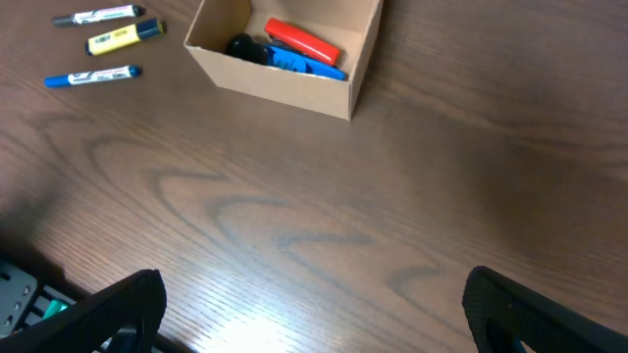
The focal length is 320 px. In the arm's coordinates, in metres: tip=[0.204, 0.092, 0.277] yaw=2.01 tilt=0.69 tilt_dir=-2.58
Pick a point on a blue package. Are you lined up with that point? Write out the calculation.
Blue package: pixel (285, 59)
Where the gripper would land if lowered straight down: (336, 267)
Gap right in the picture ≈ -0.060 m
Gap up in the picture ≈ 0.256 m
Picture right, in the arm's axes = (cos(yaw), sin(yaw)) = (cos(2.01), sin(2.01)) = (-0.425, 0.905)
Picture up, in the arm's axes = (-sin(yaw), cos(yaw)) = (-0.905, -0.425)
Move = gap right · picture right + gap up · picture up = -0.060 · (-0.425, 0.905) + 0.256 · (-0.905, -0.425) = (-0.206, -0.163) m
Target = tip + move = (0.204, 0.092) + (-0.206, -0.163) = (-0.002, -0.071) m
Distance to move = √((-0.206)² + (-0.163)²) = 0.263 m
Lined up (within 0.02 m)? 0.263 ≥ 0.02, so no
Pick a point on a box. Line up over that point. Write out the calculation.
Box: pixel (340, 21)
Where the gripper would land if lowered straight down: (336, 267)
Gap right in the picture ≈ 0.012 m
Gap up in the picture ≈ 0.320 m
Picture right, in the arm's axes = (cos(yaw), sin(yaw)) = (cos(2.01), sin(2.01)) = (-0.425, 0.905)
Picture up, in the arm's axes = (-sin(yaw), cos(yaw)) = (-0.905, -0.425)
Move = gap right · picture right + gap up · picture up = 0.012 · (-0.425, 0.905) + 0.320 · (-0.905, -0.425) = (-0.295, -0.125) m
Target = tip + move = (0.204, 0.092) + (-0.295, -0.125) = (-0.091, -0.033) m
Distance to move = √((-0.295)² + (-0.125)²) = 0.320 m
Already lined up (within 0.02 m)? 0.320 ≥ 0.02, so no
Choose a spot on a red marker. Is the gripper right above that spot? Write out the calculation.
Red marker: pixel (285, 32)
Where the gripper would land if lowered straight down: (336, 267)
Gap right in the picture ≈ -0.059 m
Gap up in the picture ≈ 0.286 m
Picture right, in the arm's axes = (cos(yaw), sin(yaw)) = (cos(2.01), sin(2.01)) = (-0.425, 0.905)
Picture up, in the arm's axes = (-sin(yaw), cos(yaw)) = (-0.905, -0.425)
Move = gap right · picture right + gap up · picture up = -0.059 · (-0.425, 0.905) + 0.286 · (-0.905, -0.425) = (-0.234, -0.175) m
Target = tip + move = (0.204, 0.092) + (-0.234, -0.175) = (-0.030, -0.083) m
Distance to move = √((-0.234)² + (-0.175)²) = 0.292 m
Lined up (within 0.02 m)? 0.292 ≥ 0.02, so no
